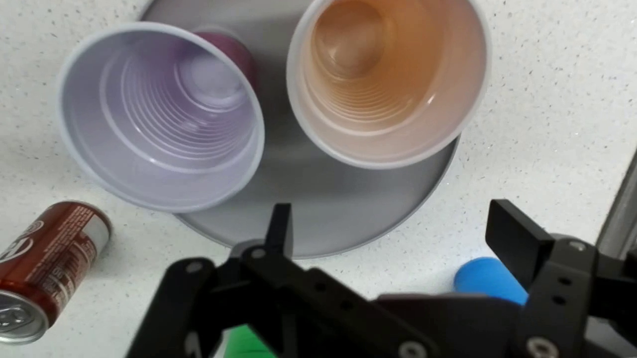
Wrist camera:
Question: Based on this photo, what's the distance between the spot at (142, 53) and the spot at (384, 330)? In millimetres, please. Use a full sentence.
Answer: Taking depth into account, the spot at (142, 53) and the spot at (384, 330) are 205 millimetres apart.

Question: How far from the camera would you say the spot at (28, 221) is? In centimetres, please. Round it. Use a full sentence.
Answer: From where the picture was taken, the spot at (28, 221) is about 33 centimetres away.

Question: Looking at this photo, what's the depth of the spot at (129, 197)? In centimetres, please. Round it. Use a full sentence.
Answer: The distance from the camera to the spot at (129, 197) is 18 centimetres.

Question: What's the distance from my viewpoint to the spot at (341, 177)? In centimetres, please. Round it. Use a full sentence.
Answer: Relative to the camera, the spot at (341, 177) sits at a depth of 32 centimetres.

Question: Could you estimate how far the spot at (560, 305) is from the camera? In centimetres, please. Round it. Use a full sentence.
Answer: From the lens, the spot at (560, 305) is about 8 centimetres away.

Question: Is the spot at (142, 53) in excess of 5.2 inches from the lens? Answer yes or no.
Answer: Yes

